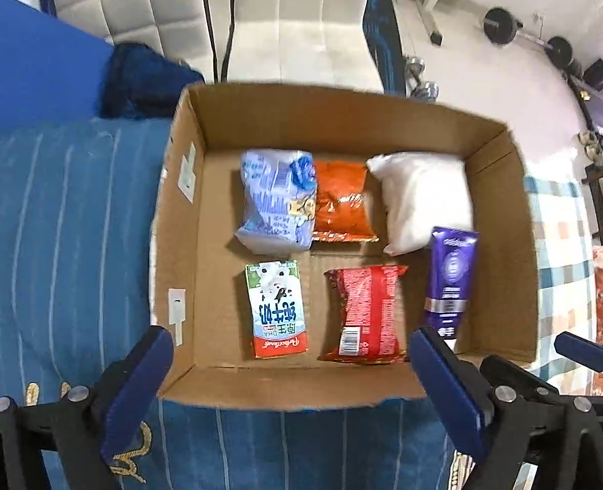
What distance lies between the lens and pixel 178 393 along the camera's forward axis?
8.38 inches

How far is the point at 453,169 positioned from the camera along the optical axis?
0.324 m

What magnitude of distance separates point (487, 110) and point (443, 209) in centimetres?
159.5

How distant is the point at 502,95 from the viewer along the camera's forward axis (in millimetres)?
1462

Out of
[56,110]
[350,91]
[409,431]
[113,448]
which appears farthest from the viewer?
[56,110]

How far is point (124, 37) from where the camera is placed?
62.2cm

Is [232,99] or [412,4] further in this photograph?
[412,4]

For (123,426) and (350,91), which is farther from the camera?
(350,91)

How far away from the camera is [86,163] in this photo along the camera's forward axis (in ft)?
1.062

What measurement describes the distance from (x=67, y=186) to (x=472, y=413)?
447mm

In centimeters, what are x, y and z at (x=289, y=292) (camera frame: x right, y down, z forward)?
(-1.2, 4.6, 29.7)

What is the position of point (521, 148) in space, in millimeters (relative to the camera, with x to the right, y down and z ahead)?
(1277, -550, 1395)

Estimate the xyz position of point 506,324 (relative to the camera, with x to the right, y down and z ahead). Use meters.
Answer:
(0.221, 0.086, 0.274)

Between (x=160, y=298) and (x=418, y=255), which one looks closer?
(x=160, y=298)

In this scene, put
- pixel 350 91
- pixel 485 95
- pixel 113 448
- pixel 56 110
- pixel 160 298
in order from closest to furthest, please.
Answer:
pixel 113 448 < pixel 160 298 < pixel 350 91 < pixel 56 110 < pixel 485 95

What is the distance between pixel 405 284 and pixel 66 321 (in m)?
0.410

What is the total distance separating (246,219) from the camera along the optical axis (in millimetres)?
300

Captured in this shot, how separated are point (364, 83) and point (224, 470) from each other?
3.037 ft

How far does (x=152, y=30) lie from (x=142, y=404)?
0.920 metres

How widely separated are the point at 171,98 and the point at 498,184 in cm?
72.7

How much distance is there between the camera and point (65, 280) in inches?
11.72

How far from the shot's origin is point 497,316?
291 millimetres

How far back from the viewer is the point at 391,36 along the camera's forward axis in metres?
1.211
